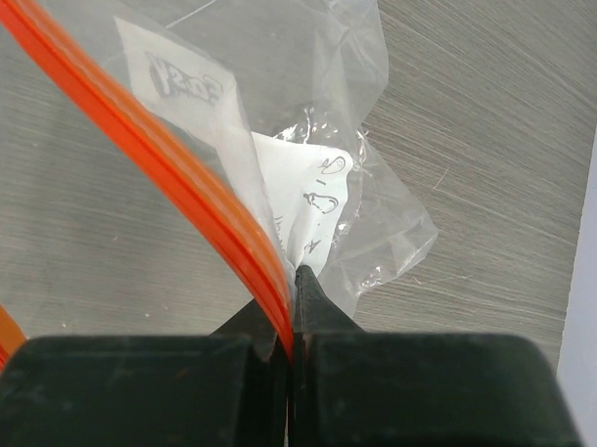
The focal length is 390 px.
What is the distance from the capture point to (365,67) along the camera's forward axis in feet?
1.028

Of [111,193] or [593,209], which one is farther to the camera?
[593,209]

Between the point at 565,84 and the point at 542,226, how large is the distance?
0.556 ft

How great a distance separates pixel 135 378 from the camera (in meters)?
0.032

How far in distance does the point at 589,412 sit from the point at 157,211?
53.1 cm

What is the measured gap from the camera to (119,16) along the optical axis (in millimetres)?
232

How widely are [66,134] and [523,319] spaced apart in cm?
44.8

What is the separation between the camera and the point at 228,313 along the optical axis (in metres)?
0.261

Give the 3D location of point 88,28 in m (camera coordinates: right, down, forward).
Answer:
(-0.125, -0.116, 0.228)

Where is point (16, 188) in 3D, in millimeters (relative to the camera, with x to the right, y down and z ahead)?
(-153, -19, 207)

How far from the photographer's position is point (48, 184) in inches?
8.41

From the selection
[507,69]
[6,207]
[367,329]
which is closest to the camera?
[6,207]

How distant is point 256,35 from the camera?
275mm

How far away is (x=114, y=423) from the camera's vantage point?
3.0 centimetres

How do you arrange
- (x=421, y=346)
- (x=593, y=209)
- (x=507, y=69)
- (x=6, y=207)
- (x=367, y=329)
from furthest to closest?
1. (x=593, y=209)
2. (x=507, y=69)
3. (x=367, y=329)
4. (x=6, y=207)
5. (x=421, y=346)

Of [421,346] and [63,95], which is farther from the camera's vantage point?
[63,95]

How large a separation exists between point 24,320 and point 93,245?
0.174ft

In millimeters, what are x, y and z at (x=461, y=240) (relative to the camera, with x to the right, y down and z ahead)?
(155, 16, 365)

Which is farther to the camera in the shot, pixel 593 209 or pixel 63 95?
pixel 593 209

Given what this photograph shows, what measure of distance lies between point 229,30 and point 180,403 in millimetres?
279

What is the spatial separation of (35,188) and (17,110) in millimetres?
43

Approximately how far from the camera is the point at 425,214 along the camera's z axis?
34.1cm

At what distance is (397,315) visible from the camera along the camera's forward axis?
0.329m
